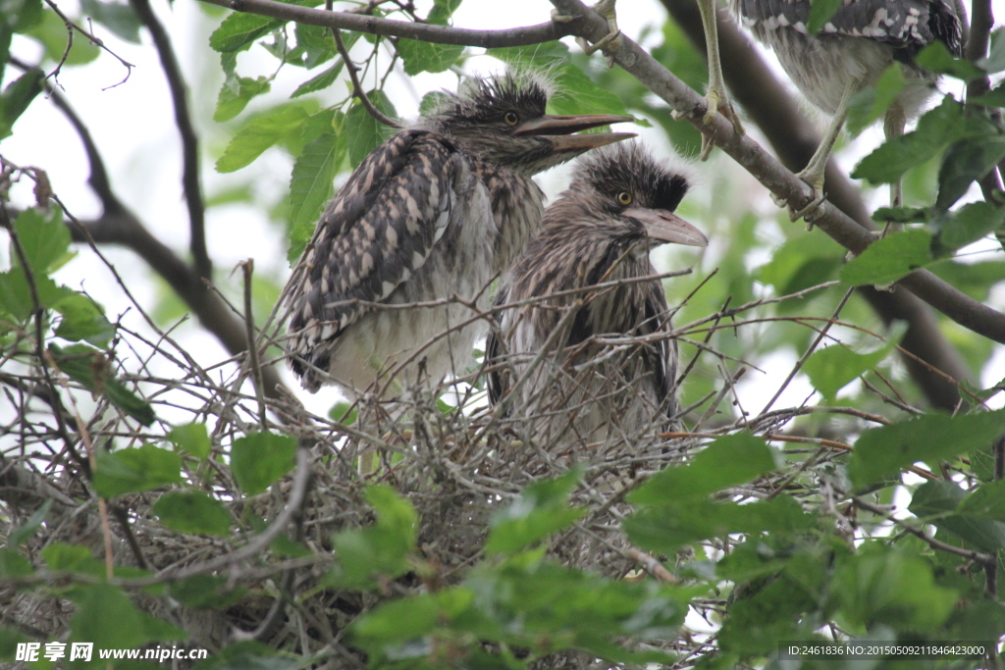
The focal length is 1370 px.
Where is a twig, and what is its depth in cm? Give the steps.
Pixel: (252, 342)
Endpoints: (244, 262), (262, 429)
Size in pixels = √((262 - 244)² + (429 - 262)²) = 168 px
Physical size ≈ 9.6 cm
Depth = focal length · physical size / size in pixels = 1370 · 9.6 / 168 = 78.3 cm
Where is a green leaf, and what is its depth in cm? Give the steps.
Pixel: (712, 520)
Endpoints: (625, 529), (812, 516)
Size in pixels = √((812 - 625)² + (529 - 516)²) = 187 px
Physical size ≈ 9.4 cm
Depth = focal length · physical size / size in pixels = 1370 · 9.4 / 187 = 68.9 cm
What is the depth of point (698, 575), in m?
0.73
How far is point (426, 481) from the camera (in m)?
0.85
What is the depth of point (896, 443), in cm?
68.5
